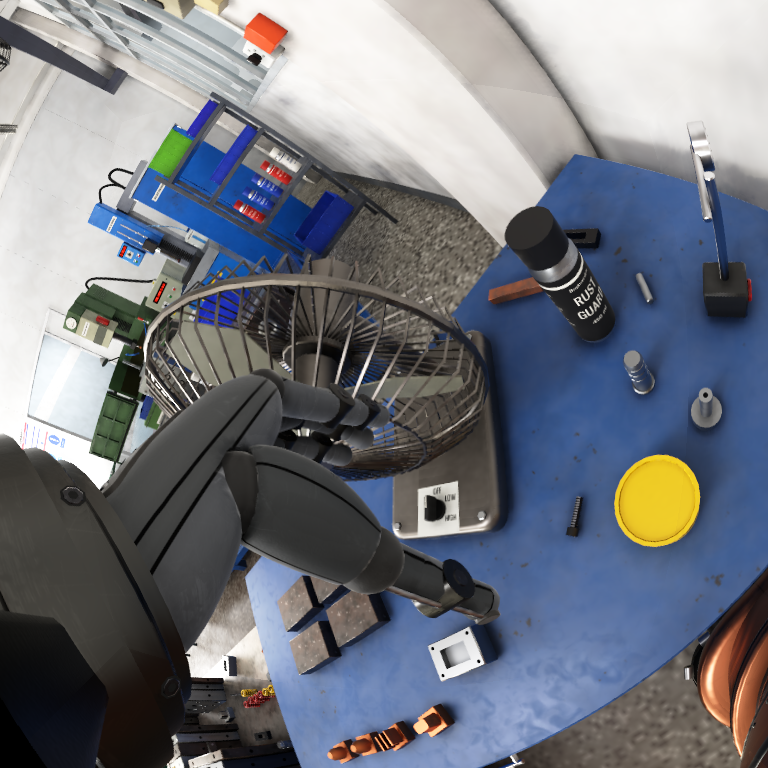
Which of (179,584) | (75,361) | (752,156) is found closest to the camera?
(179,584)

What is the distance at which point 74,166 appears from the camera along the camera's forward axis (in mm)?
3357

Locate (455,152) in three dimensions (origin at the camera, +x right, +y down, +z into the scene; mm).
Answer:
(180, -584, 847)

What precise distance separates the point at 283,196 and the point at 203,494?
8.026 feet

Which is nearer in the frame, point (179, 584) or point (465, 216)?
point (179, 584)

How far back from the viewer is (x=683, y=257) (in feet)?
1.363

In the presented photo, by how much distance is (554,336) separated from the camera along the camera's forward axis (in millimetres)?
547

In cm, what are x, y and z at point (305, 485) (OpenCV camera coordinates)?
(-1.6, 2.1, 7.9)

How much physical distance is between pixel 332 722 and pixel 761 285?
1003 mm

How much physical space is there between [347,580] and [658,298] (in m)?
0.548

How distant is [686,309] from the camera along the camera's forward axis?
15.66 inches

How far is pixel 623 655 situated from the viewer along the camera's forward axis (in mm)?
308

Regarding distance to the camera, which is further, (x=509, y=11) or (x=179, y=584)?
(x=509, y=11)

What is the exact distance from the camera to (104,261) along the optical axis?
4247mm

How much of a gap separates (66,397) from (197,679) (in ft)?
37.650

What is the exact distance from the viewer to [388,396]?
45.8cm

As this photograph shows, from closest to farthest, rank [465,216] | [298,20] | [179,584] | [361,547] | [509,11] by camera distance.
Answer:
[179,584] → [361,547] → [509,11] → [298,20] → [465,216]

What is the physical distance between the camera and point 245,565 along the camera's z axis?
2.351 meters

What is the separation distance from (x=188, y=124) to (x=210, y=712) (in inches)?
225.83

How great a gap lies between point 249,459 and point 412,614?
586 millimetres

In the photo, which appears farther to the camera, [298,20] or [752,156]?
[298,20]

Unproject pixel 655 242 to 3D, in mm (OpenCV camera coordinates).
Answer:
(407, -212, 455)

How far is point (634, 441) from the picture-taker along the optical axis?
40.7cm
